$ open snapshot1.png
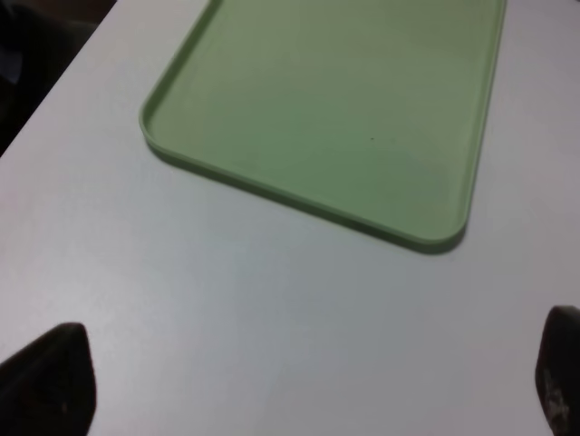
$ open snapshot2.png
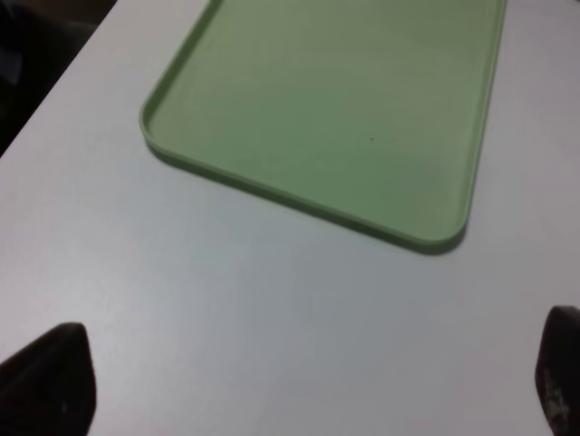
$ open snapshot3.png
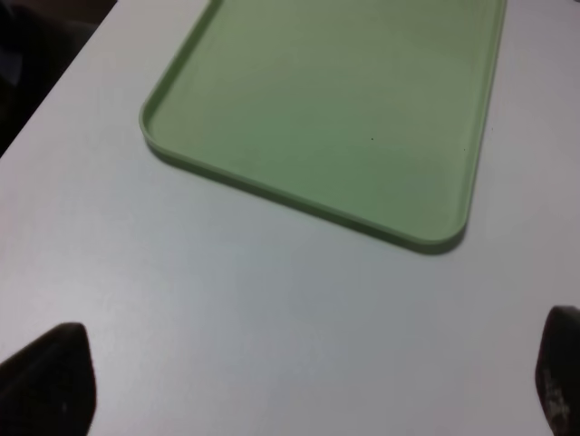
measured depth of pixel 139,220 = 39 centimeters
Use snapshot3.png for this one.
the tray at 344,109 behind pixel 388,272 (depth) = 7 centimeters
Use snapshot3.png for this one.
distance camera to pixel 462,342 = 37 centimeters
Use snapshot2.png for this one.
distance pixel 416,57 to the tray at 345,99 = 9 centimeters
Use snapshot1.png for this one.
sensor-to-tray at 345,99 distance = 46 centimeters
